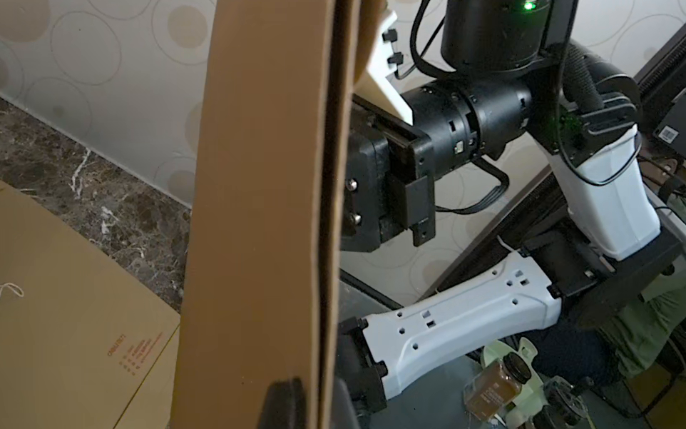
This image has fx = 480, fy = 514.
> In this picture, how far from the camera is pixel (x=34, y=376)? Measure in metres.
0.431 m
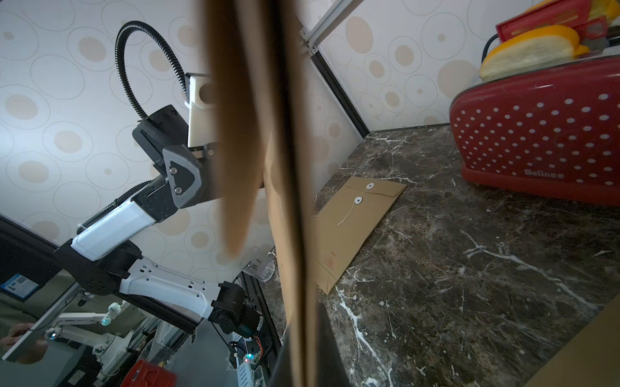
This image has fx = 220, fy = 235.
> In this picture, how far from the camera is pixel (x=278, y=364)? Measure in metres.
0.064 m
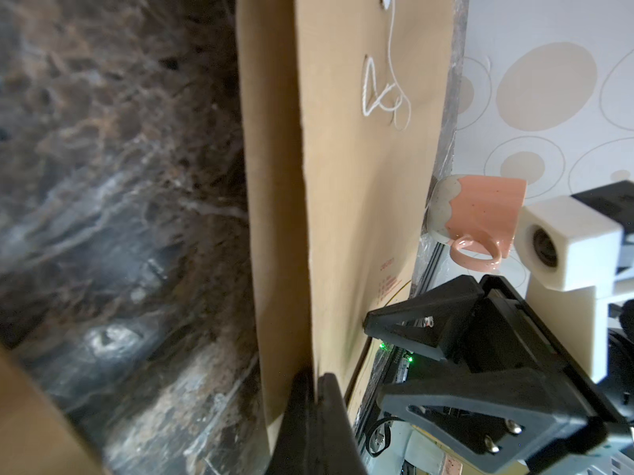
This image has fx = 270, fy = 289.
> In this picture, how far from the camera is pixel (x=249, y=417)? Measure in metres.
0.125 m
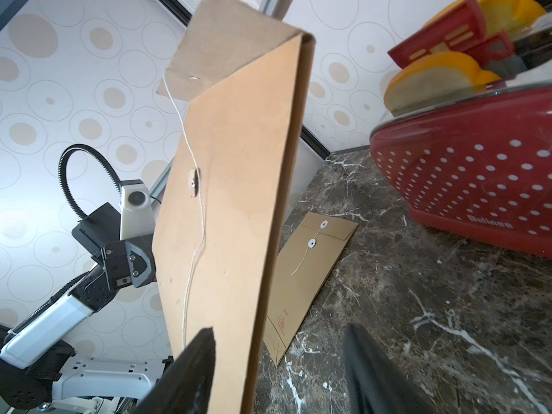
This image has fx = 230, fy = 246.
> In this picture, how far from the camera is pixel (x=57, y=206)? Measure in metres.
0.701 m
